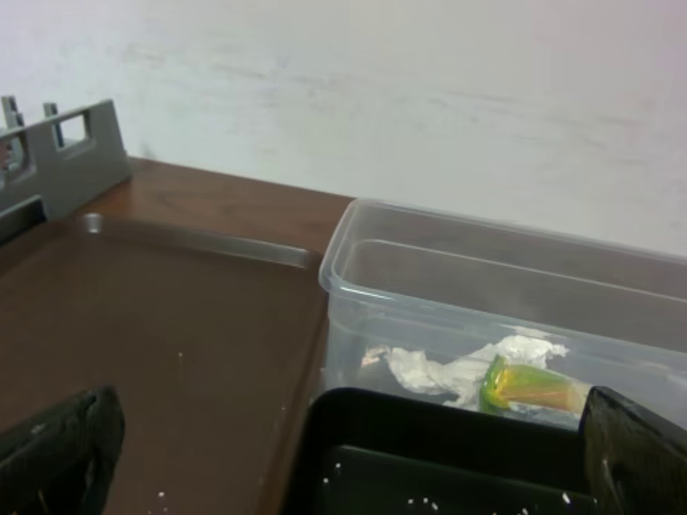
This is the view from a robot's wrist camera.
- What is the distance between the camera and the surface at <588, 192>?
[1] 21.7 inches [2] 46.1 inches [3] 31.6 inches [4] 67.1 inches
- [1] 21.7 inches
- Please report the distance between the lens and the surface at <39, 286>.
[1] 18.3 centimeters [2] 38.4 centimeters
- [2] 38.4 centimeters
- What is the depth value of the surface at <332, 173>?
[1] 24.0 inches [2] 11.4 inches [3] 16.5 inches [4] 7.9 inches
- [1] 24.0 inches
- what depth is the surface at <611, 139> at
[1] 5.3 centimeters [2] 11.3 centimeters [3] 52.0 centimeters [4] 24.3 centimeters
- [3] 52.0 centimeters
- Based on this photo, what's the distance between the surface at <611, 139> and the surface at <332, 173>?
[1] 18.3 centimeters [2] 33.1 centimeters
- [2] 33.1 centimeters
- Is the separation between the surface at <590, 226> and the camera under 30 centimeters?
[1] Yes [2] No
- [2] No
